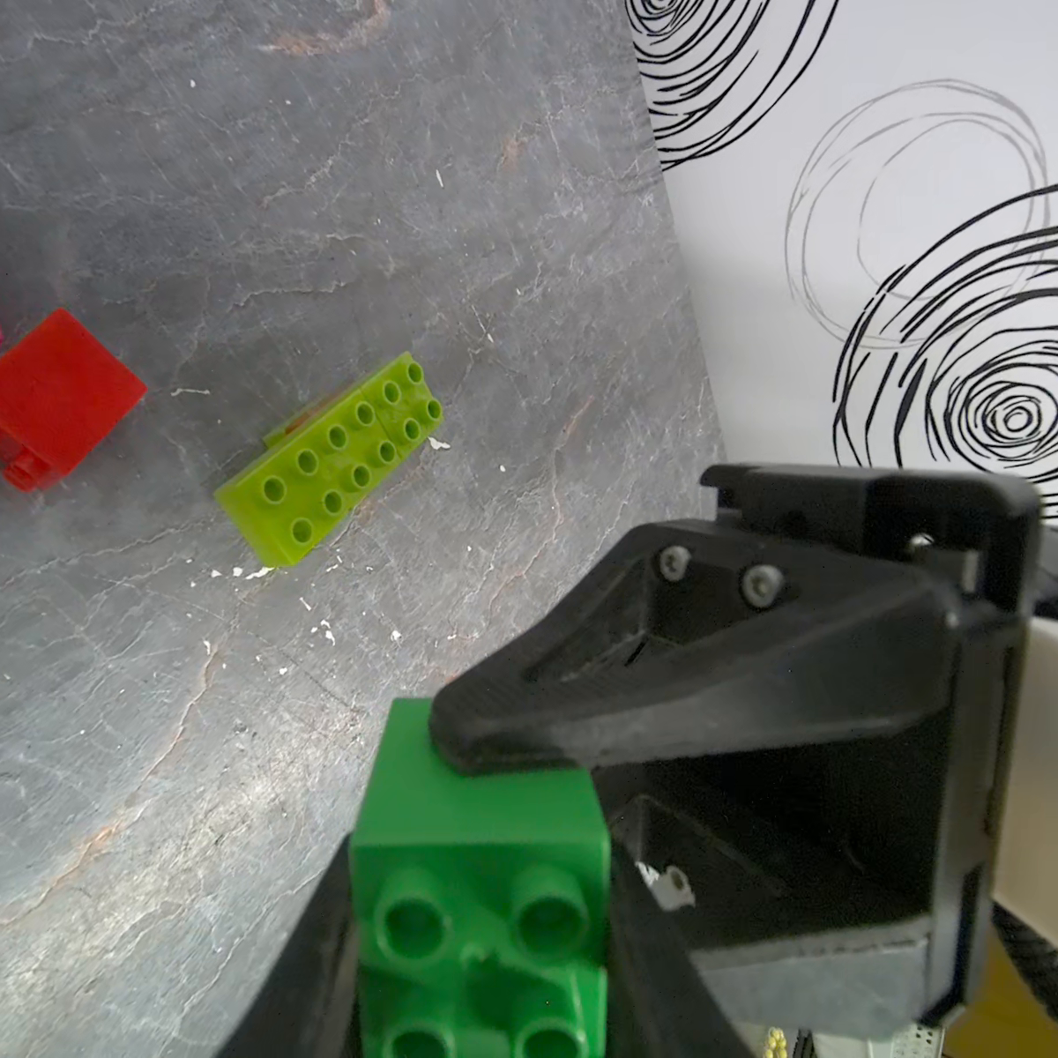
Query: The lime plate: how wide?
[A] 24 mm [B] 35 mm [C] 52 mm [D] 77 mm
Result: B
Query: What's the range from the camera to the lime plate?
[A] 784 mm [B] 1497 mm [C] 215 mm [D] 411 mm
Result: C
